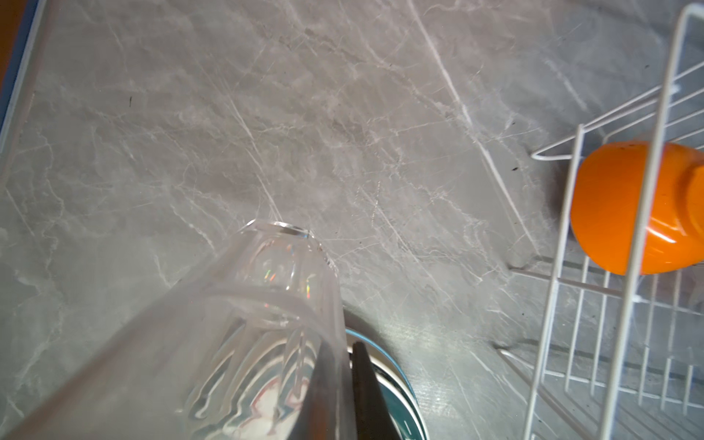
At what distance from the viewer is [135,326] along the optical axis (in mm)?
214

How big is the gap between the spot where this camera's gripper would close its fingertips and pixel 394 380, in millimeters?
134

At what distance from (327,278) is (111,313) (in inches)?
7.42

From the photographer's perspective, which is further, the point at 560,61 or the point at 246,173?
the point at 560,61

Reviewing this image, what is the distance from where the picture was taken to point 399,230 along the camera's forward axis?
0.24 meters

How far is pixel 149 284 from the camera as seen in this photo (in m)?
0.22

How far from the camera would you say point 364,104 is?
0.24 meters

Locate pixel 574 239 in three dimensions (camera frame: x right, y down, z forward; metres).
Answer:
(0.241, 0.023, 0.257)

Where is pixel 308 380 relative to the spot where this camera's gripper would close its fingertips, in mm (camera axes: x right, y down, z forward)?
(-27, 69, 99)

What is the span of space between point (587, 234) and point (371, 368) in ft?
0.82

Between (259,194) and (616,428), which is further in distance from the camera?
(616,428)

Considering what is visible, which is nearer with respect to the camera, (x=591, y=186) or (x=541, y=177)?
(x=591, y=186)

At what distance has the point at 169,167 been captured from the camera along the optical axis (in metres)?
0.22

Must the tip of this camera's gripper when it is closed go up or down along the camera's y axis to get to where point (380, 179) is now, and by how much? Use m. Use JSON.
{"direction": "up", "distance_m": 0.084}

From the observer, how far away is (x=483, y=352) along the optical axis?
24.4 cm

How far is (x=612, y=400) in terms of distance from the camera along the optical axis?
0.13m

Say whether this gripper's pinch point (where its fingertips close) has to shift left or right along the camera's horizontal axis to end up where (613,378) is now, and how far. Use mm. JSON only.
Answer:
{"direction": "right", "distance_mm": 146}

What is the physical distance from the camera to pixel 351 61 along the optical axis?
0.24m

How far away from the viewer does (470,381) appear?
0.24 meters

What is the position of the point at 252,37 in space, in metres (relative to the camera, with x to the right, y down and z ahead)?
(-0.085, -0.157, 0.232)

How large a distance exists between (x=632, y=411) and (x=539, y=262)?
6.87 inches

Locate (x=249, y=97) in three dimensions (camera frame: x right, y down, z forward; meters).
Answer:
(-0.087, -0.103, 0.230)

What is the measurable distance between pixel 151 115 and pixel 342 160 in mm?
176

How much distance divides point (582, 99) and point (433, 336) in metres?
0.28

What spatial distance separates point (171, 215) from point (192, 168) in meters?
0.04
